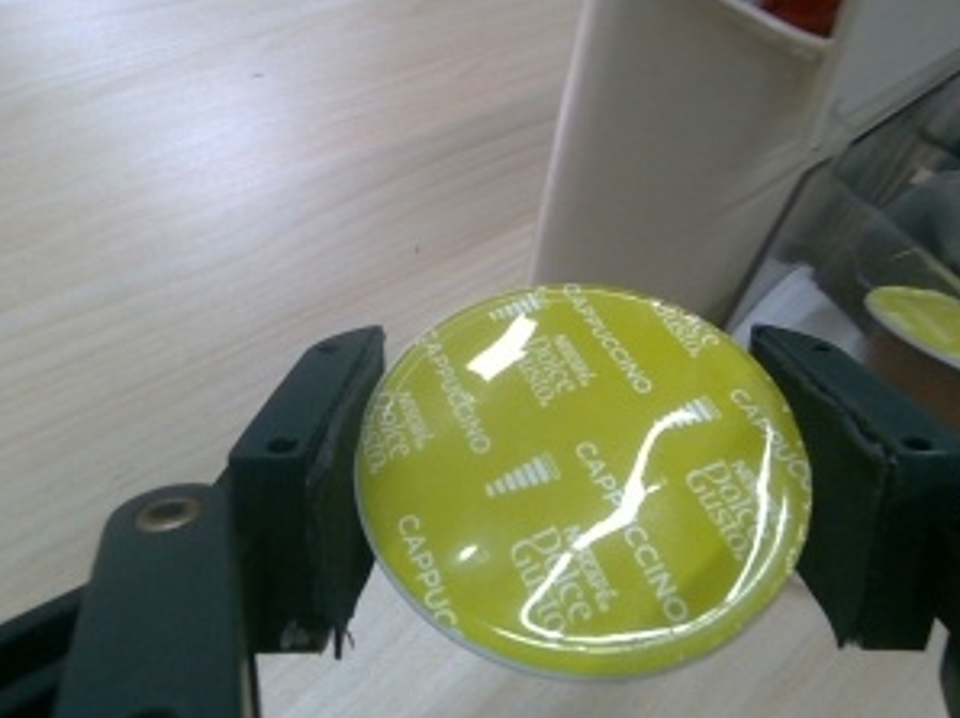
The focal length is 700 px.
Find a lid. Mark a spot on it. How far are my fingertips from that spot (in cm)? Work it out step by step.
Where the fingertips would meet: at (559, 381), depth ≈ 11.4 cm
Lid: at (581, 462), depth ≈ 7.9 cm
Ahead = object depth - fingertip depth = 7.9 - 11.4 = -3.5 cm
Right of the fingertips ≈ 0.0 cm
Down from the fingertips ≈ 0.7 cm
Straight-line distance = √(ahead² + right² + down²) = √((-3.5)² + 0.0² + 0.7²) = 3.6 cm
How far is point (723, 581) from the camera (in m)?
0.07
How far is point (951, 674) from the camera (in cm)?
6.6
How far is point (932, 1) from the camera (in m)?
0.13
